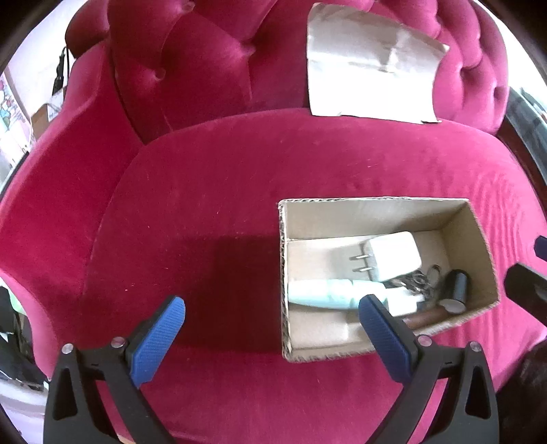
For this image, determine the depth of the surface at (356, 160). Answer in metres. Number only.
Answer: 0.270
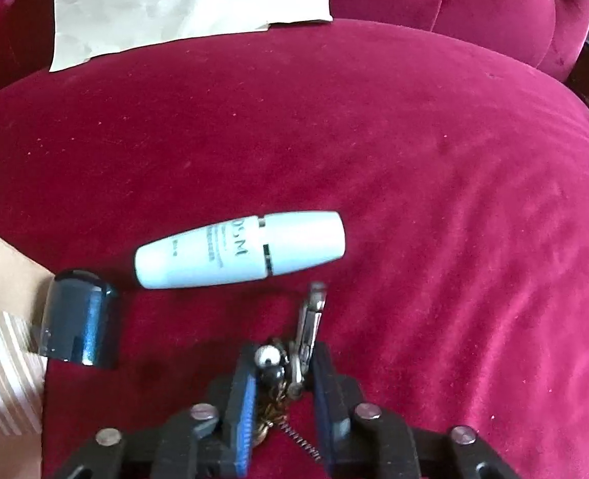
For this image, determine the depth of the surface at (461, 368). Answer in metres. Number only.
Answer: 0.120
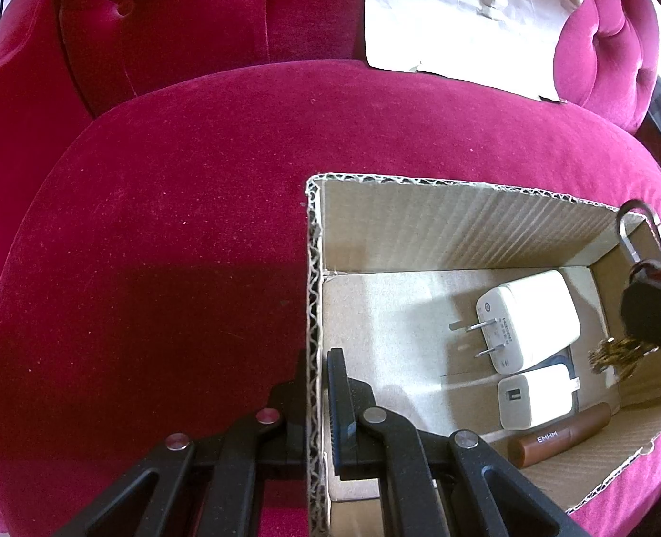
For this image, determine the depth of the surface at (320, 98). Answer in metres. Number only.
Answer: 0.288
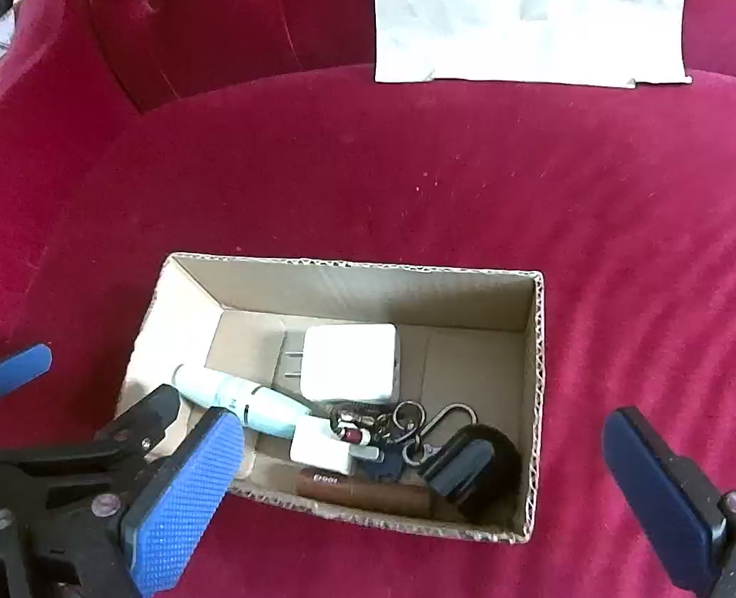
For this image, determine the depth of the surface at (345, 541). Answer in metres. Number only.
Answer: 0.213
